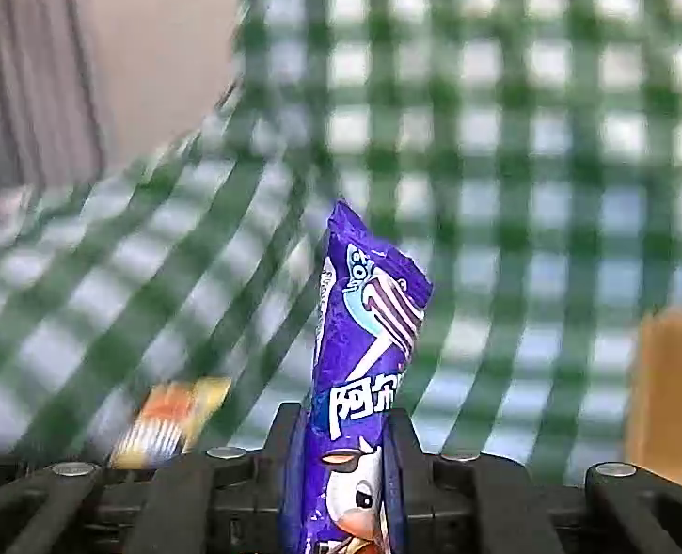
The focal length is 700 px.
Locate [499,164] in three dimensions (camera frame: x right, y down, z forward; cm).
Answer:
(13.2, -9.4, 57.4)

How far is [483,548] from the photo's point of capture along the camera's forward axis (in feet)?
0.249

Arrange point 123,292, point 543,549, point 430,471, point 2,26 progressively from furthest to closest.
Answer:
point 2,26, point 123,292, point 430,471, point 543,549

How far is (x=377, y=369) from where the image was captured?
5.72 inches

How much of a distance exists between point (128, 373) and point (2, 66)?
0.636 metres

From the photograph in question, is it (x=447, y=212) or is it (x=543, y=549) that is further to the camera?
(x=447, y=212)

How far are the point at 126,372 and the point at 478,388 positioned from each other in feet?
0.888

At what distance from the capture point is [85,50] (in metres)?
0.983

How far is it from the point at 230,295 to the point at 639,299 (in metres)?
0.325

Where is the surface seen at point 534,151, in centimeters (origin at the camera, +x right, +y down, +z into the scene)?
(15.9, -10.2, 55.8)

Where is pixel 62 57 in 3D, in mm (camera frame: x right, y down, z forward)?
(-410, -320, 944)

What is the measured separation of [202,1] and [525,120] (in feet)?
1.794

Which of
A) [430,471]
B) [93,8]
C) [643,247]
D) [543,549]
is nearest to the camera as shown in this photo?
[543,549]

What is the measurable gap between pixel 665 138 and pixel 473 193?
169 millimetres

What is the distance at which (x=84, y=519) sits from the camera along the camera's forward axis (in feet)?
0.275

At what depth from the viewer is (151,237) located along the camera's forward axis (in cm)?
51.1

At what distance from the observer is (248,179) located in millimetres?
608

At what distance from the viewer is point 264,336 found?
0.564 metres

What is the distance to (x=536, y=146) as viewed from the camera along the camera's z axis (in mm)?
557

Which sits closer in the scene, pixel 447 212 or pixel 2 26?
pixel 447 212

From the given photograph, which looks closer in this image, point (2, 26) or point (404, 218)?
point (404, 218)

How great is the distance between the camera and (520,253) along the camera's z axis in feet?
1.896

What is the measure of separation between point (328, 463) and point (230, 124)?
1.810 ft
